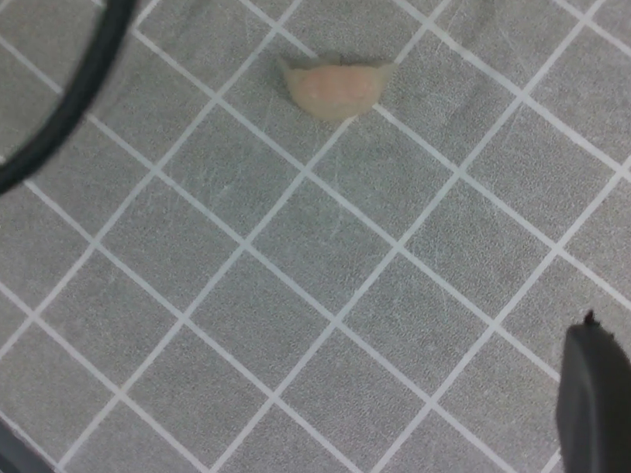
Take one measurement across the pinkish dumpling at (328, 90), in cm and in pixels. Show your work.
Actual size ≈ 3.7 cm
Opposite edges: (288, 88), (381, 93)
Apparent size = √((381 − 288)² + (93 − 88)²) = 93 px
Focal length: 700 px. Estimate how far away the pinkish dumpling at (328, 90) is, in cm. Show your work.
Distance from the camera = focal length × actual size / apparent size = 700 × 3.7 / 93 = 27.8 cm
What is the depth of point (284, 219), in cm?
28.6
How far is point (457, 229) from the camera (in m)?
0.281
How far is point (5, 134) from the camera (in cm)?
29.8
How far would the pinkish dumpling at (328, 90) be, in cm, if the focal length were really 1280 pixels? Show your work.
Distance from the camera = focal length × actual size / apparent size = 1280 × 3.7 / 93 = 50.9 cm
